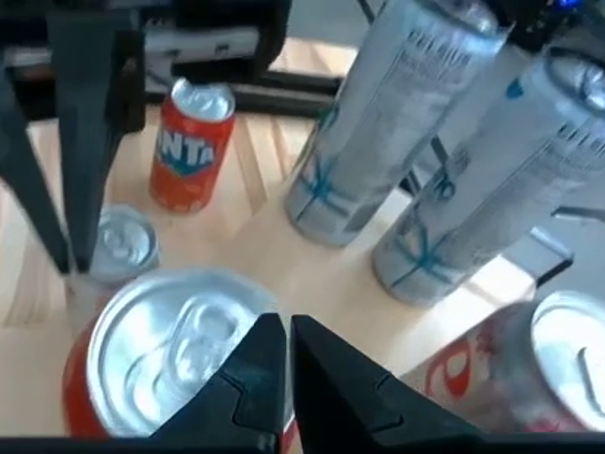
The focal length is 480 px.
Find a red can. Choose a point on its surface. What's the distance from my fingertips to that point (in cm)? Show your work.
Where the fingertips would meet: at (298, 337), depth ~ 10.9 cm
Red can: at (197, 119), depth ~ 39.1 cm
Forward = object depth - fingertip depth = 39.1 - 10.9 = 28.2 cm
Right of the fingertips ~ -5.5 cm
Down from the fingertips ~ -13.0 cm
Total distance = sqrt(forward**2 + right**2 + down**2) = sqrt(28.2**2 + (-5.5)**2 + (-13.0)**2) = 31.5 cm
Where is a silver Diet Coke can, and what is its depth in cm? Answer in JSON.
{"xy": [552, 370], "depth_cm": 14.8}
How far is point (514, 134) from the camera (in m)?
0.208
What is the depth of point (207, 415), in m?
0.063
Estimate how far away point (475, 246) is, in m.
0.251
